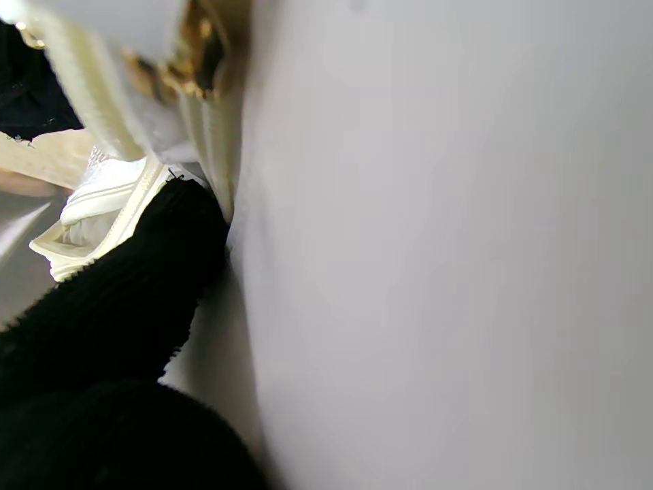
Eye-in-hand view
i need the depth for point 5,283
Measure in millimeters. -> 443
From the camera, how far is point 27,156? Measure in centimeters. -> 44.2
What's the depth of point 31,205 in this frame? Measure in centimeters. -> 50.0
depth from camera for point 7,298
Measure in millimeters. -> 433
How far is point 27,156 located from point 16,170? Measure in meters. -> 0.097
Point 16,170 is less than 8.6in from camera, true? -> no
